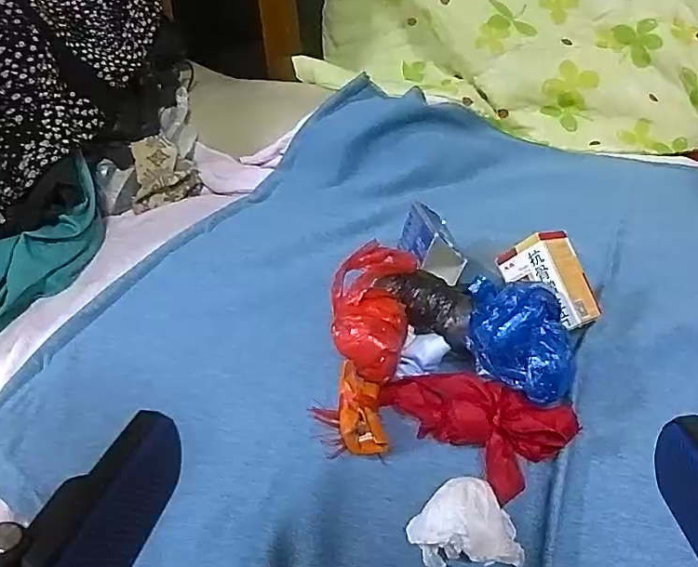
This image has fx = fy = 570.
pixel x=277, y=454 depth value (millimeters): 404
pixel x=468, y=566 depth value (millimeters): 306
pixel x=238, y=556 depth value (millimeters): 337
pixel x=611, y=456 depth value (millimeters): 347
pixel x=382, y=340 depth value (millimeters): 417
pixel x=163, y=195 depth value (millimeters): 868
